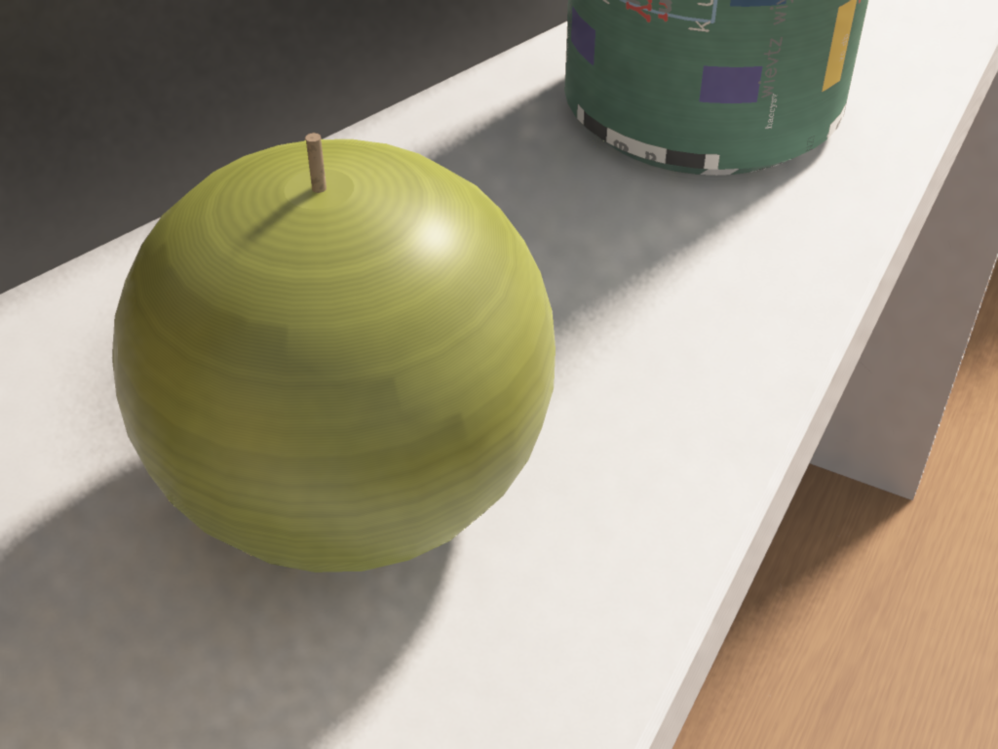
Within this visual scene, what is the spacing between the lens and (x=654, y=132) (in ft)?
1.114

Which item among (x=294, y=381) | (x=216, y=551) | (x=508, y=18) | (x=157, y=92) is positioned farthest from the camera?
(x=508, y=18)

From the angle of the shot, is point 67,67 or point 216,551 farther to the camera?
point 67,67

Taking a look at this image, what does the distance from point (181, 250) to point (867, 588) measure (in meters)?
0.899

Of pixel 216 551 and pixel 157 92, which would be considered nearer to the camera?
pixel 216 551

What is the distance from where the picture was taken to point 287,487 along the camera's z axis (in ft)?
0.678

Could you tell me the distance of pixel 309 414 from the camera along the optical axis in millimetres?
202

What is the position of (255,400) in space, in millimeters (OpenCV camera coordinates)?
(-39, 4, 202)

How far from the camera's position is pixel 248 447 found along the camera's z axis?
20.5 centimetres

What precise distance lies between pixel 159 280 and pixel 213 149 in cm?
13.4

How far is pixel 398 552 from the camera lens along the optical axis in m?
0.225

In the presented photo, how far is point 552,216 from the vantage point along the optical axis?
1.106ft

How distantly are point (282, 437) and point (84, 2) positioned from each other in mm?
142

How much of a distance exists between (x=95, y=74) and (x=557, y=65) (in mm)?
150

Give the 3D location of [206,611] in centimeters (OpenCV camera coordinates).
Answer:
(-5.7, 4.6, 24.4)

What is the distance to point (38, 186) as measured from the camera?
30.6cm

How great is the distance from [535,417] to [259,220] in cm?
6.0

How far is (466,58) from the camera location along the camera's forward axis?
0.390 metres

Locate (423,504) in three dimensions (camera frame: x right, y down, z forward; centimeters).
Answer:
(-1.3, 2.2, 21.5)

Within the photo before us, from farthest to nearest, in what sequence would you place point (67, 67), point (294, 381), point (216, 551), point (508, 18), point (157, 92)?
point (508, 18)
point (157, 92)
point (67, 67)
point (216, 551)
point (294, 381)

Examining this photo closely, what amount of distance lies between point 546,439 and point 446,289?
0.252 ft

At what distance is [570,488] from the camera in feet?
0.877

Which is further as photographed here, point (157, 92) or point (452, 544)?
point (157, 92)
